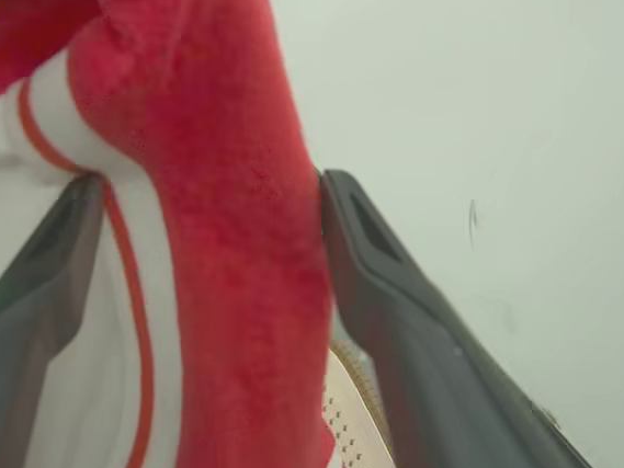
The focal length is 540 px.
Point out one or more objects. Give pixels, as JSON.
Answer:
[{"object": "clothing", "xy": [203, 139]}]

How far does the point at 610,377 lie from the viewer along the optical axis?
60.2 centimetres

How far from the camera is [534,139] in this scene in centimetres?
48.7

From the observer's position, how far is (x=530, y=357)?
2.180 ft

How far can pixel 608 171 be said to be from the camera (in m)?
0.561

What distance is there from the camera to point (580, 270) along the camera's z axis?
602 mm

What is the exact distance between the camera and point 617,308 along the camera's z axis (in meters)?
0.582
